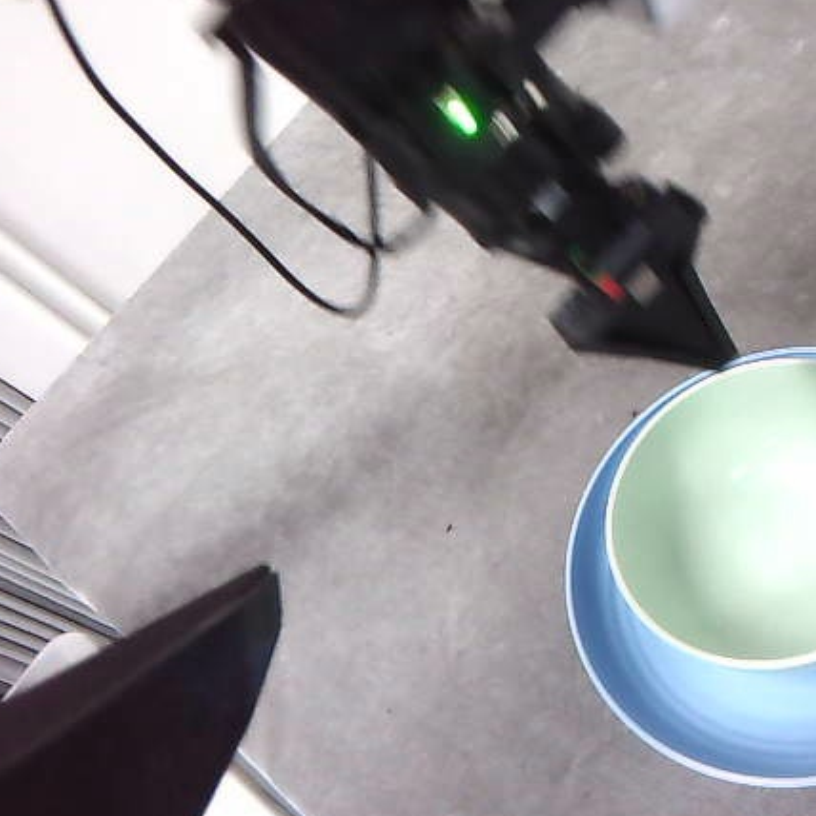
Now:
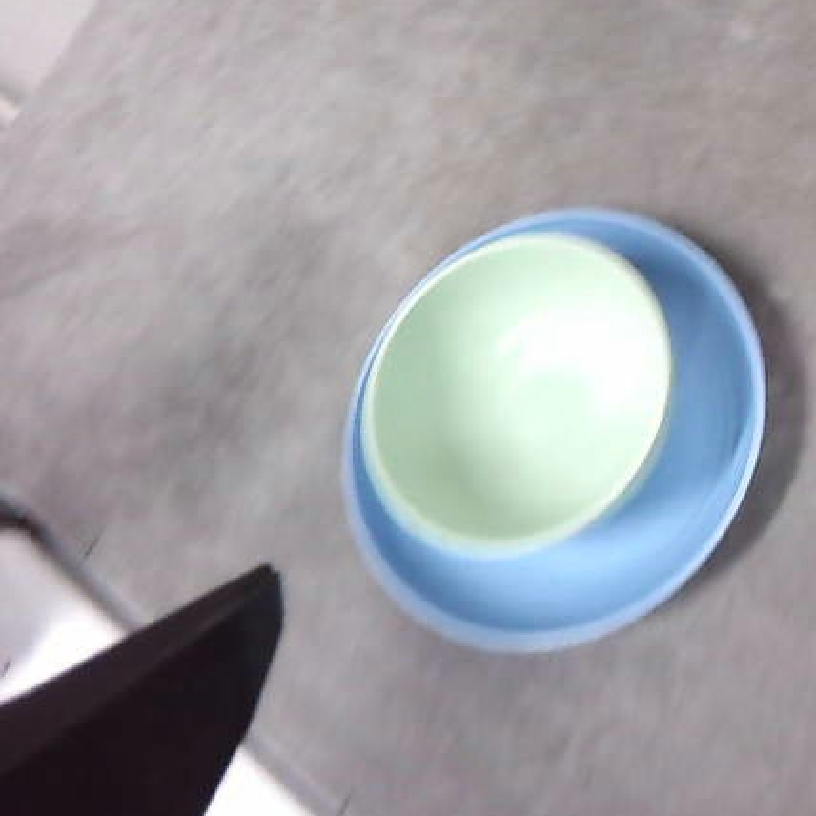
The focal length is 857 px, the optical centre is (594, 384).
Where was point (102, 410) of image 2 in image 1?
[178, 512]
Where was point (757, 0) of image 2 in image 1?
[732, 167]
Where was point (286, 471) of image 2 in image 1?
[336, 547]
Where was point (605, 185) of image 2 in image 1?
hidden
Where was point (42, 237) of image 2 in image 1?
[144, 381]
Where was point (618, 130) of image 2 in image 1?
hidden
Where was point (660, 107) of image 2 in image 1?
hidden
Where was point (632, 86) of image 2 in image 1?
hidden
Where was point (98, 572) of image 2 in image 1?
hidden
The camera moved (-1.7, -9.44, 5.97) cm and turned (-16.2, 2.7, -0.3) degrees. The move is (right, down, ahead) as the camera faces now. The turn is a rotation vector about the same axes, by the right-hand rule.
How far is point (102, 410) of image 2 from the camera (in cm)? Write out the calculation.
Same point in image 1: (178, 512)
Lens distortion: small
With the camera's turn undone = (178, 512) rotated by (16.2, -2.7, 0.3) degrees = (127, 266)
Disparity in y = 266 - 410 = -144 px
Pixels from centre = 266 - 384 = -118 px
Depth = (focal length × move down - pixels from centre × move ahead) / disparity = (857 × (-9.44) - (-118) × 5.97) / (-144) = (-8090.08 - (-704.46)) / (-144) = -7385.62 / (-144) = 51.3 cm
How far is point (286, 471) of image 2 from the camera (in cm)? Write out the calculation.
Same point in image 1: (336, 547)
Lens distortion: small
With the camera's turn undone = (336, 547) rotated by (16.2, -2.7, 0.3) degrees = (295, 302)
Disparity in y = 302 - 471 = -169 px
Pixels from centre = 302 - 384 = -82 px
Depth = (focal length × move down - pixels from centre × move ahead) / disparity = (857 × (-9.44) - (-82) × 5.97) / (-169) = (-8090.08 - (-489.54)) / (-169) = -7600.54 / (-169) = 45.0 cm
